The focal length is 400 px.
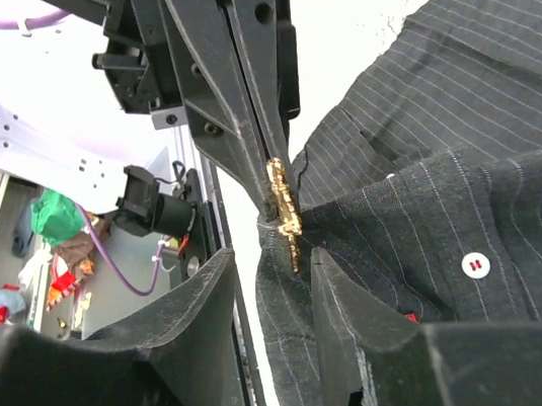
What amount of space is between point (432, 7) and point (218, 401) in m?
0.416

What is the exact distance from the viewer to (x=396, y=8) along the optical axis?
43.8 cm

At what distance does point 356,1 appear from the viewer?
0.496 metres

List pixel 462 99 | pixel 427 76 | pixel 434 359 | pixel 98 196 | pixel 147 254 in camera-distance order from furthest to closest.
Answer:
pixel 147 254 → pixel 98 196 → pixel 427 76 → pixel 462 99 → pixel 434 359

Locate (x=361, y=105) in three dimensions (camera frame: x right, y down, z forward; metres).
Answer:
(0.098, -0.106, 0.428)

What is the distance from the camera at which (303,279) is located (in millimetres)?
180

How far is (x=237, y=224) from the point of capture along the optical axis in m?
0.557

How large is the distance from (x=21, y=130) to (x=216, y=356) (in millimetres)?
445

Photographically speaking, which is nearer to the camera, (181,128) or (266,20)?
(266,20)

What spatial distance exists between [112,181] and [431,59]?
407 mm

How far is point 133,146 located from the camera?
0.885 meters

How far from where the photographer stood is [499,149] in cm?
29.9

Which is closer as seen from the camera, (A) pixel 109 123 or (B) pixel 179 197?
(B) pixel 179 197

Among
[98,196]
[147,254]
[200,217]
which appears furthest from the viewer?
[147,254]

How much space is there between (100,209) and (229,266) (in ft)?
1.484

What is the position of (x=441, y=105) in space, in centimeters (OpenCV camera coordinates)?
(15.4, -8.8, 35.2)

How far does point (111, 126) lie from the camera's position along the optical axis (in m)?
0.835

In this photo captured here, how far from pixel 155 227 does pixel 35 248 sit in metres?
2.045

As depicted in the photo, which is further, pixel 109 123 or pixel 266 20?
pixel 109 123

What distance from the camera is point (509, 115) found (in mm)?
302

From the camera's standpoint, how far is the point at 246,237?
0.531 m

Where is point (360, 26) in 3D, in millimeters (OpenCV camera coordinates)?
(108, -214, 477)

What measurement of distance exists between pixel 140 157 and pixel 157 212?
0.356 meters
